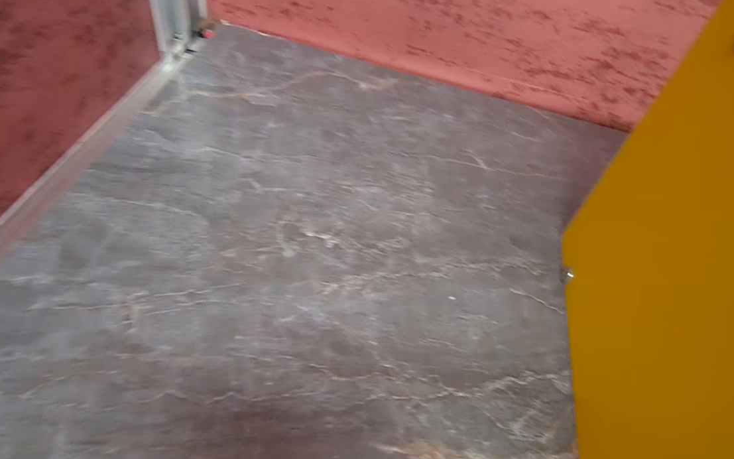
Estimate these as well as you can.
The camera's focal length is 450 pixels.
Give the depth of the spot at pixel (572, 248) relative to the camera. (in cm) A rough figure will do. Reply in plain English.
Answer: 27 cm from the camera.
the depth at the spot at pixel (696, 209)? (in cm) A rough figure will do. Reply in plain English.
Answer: Somewhere near 17 cm.
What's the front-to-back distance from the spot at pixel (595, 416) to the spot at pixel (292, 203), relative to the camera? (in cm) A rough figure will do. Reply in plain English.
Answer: Approximately 8 cm.
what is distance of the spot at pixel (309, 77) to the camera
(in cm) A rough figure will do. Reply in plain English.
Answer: About 38 cm from the camera.
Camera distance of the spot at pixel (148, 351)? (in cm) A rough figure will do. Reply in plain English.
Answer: 20 cm, roughly.
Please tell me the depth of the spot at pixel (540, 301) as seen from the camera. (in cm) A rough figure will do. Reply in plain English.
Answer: It's 26 cm away.
